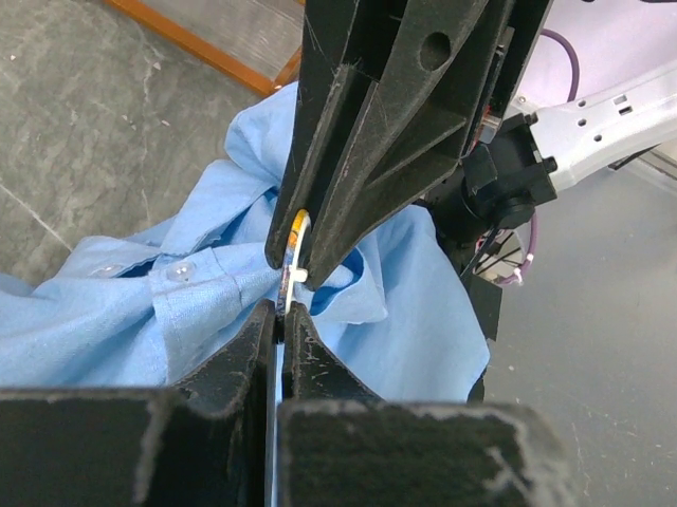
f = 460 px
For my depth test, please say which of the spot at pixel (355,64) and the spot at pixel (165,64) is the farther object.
The spot at pixel (165,64)
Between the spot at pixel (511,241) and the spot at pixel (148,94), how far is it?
44.4 cm
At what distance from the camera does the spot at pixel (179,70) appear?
48.4 cm
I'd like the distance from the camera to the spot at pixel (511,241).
56.6 cm
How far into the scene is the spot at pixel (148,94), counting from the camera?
45.7 cm
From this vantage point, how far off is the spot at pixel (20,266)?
34.7 cm
